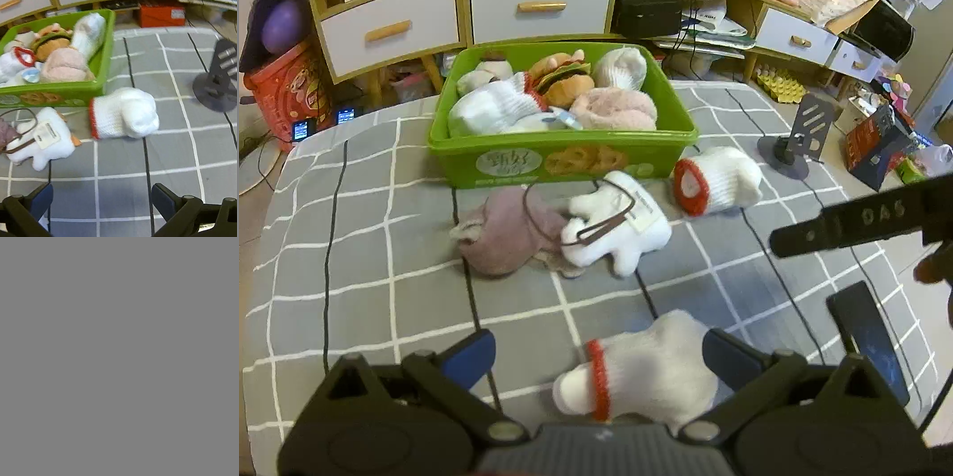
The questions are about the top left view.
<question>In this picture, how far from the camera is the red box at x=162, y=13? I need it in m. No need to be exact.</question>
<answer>Roughly 0.82 m.</answer>
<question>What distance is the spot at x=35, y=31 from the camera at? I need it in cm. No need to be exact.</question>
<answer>Roughly 39 cm.</answer>
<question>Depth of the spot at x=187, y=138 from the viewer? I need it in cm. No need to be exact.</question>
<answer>Roughly 27 cm.</answer>
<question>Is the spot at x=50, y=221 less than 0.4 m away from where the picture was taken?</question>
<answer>Yes.</answer>
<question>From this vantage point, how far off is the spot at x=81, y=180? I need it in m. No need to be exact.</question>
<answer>Roughly 0.25 m.</answer>
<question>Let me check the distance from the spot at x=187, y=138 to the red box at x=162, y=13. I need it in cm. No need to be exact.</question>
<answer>Roughly 79 cm.</answer>
